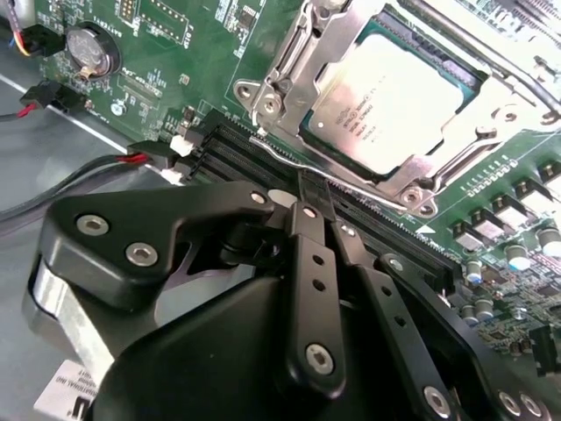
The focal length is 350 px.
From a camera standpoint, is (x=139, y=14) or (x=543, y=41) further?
(x=139, y=14)

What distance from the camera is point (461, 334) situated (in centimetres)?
9.4

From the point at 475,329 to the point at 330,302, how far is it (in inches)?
6.56

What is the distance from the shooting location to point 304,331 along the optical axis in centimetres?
6.8

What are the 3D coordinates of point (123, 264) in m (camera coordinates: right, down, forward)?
(-0.030, 0.011, 0.067)

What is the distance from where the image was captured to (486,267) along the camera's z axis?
0.545 ft

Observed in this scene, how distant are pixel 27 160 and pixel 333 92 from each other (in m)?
0.14

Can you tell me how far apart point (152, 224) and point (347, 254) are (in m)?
0.06

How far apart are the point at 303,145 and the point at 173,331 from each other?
0.336 ft

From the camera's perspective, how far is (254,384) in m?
0.06

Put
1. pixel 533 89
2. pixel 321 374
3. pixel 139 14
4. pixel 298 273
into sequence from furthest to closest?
pixel 139 14 > pixel 533 89 > pixel 298 273 > pixel 321 374

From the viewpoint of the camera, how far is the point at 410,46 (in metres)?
0.11

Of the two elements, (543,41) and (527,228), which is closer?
(543,41)

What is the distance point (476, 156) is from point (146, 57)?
137mm

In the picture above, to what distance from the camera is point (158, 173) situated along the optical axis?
18.2 cm

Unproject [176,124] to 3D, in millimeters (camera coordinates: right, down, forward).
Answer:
(-49, -40, 165)

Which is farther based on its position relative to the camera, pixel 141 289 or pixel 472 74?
pixel 472 74

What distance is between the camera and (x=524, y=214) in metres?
0.13

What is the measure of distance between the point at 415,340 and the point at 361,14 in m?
0.09

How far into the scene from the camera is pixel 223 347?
65mm

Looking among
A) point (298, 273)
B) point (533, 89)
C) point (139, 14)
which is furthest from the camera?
point (139, 14)

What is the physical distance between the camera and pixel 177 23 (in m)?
0.13

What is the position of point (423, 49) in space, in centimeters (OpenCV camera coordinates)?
(4.6, -5.0, 10.9)
